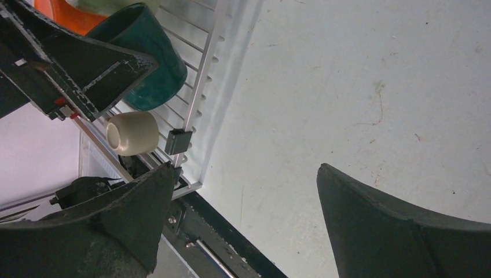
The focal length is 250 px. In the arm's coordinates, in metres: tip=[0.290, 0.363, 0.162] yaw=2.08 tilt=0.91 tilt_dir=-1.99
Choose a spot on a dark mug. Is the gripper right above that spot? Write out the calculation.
Dark mug: at (132, 30)
Going straight down, the gripper lands at: (330, 132)
Offset right in the picture: about -0.147 m
Offset up in the picture: about 0.098 m
Picture right, in the arm's axes = (cos(yaw), sin(yaw)) = (cos(2.08), sin(2.08)) = (-0.487, 0.873)
Picture up, in the arm's axes = (-sin(yaw), cos(yaw)) = (-0.873, -0.487)
Move = offset right * picture right + offset up * picture up = -0.147 * (-0.487, 0.873) + 0.098 * (-0.873, -0.487) = (-0.014, -0.176) m
Goal = tip + move = (0.290, 0.363) + (-0.014, -0.176) = (0.276, 0.187) m
Length of the move = sqrt((-0.014)^2 + (-0.176)^2) = 0.177 m
Lined up (within 0.02 m)? 0.177 >= 0.02, so no
